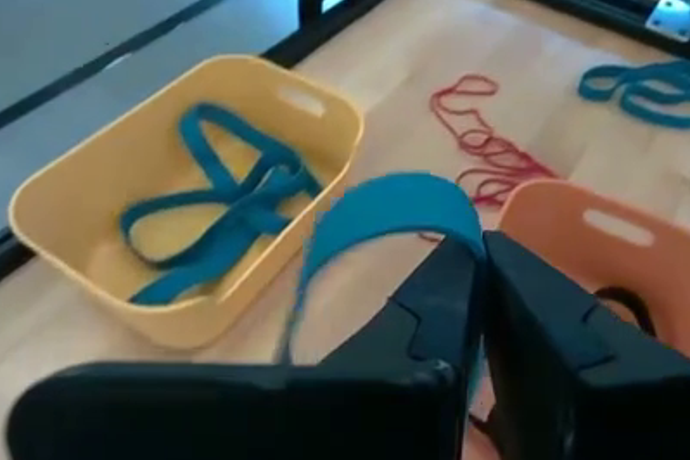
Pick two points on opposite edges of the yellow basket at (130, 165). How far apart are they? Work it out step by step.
Actual span ≈ 14.9 cm
Edge pixels: (125, 115), (284, 261)
Span in pixels = √((284 - 125)² + (261 - 115)²) = 216 px
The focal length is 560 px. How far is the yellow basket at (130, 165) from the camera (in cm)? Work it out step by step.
Depth = focal length × actual span / span in pixels = 560 × 14.9 / 216 = 38.6 cm
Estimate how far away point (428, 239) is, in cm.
43.0
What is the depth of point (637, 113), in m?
0.552
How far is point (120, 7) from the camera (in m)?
2.079
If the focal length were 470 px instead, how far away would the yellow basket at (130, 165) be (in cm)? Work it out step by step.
Depth = focal length × actual span / span in pixels = 470 × 14.9 / 216 = 32.4 cm
